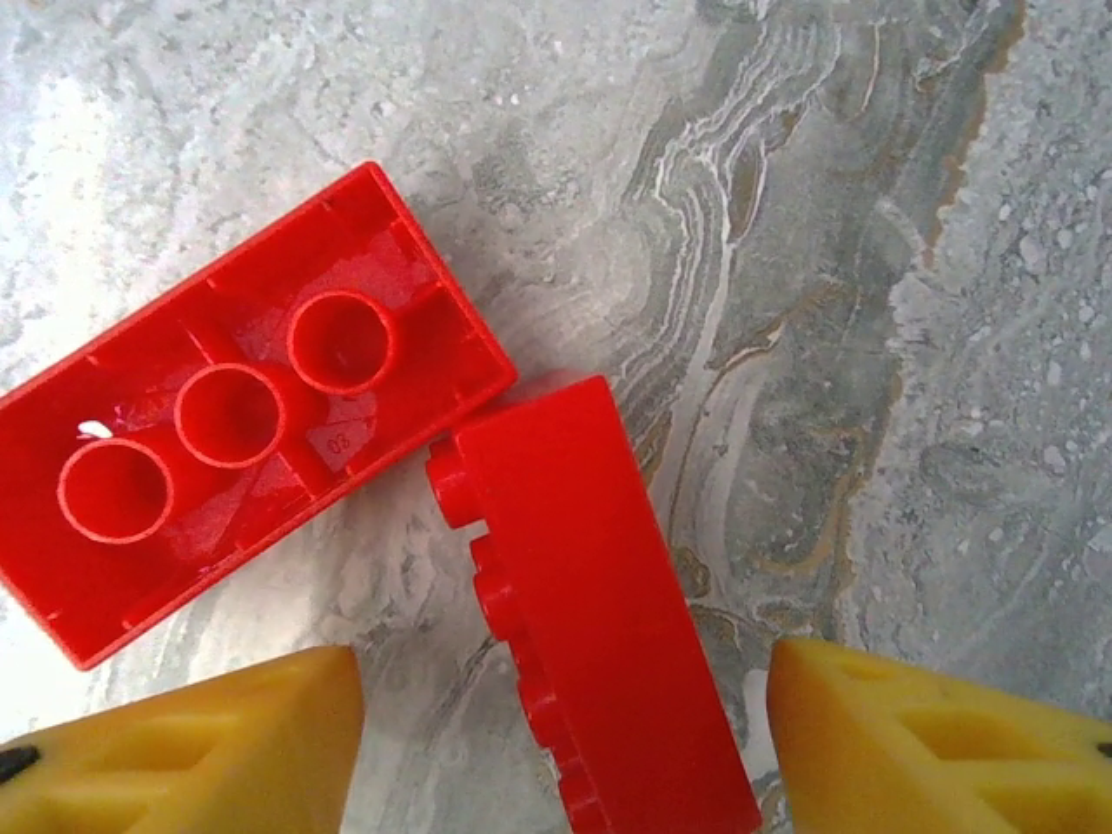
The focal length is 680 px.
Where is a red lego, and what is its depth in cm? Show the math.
Location: (325, 348)
Endpoints: (146, 306), (294, 527)
Size in the image = √((294 - 146)² + (527 - 306)²) = 266 px
True size ≈ 3.2 cm
Distance = focal length · true size / size in the image = 680 · 3.2 / 266 = 8.2 cm
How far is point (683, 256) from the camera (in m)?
0.112
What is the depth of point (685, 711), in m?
0.084
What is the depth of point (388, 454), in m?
0.085
